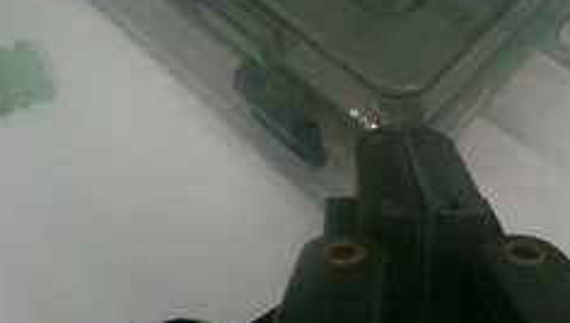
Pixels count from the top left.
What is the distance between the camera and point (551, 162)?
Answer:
approx. 0.140m
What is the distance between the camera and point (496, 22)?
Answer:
approx. 0.114m
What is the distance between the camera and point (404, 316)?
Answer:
approx. 0.079m
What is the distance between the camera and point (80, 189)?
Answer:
approx. 0.176m
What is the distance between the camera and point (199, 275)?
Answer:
approx. 0.156m
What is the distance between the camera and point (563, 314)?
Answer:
approx. 0.059m
